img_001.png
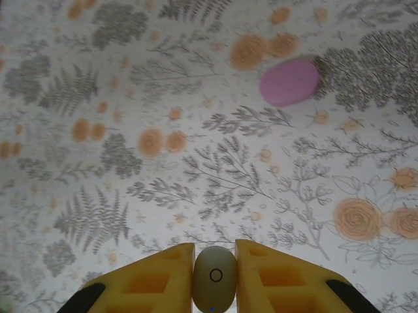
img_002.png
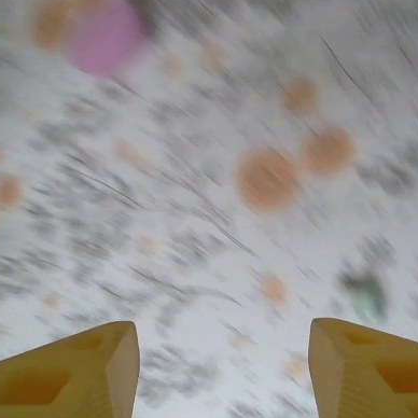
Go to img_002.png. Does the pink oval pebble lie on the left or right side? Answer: left
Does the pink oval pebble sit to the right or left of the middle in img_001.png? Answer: right
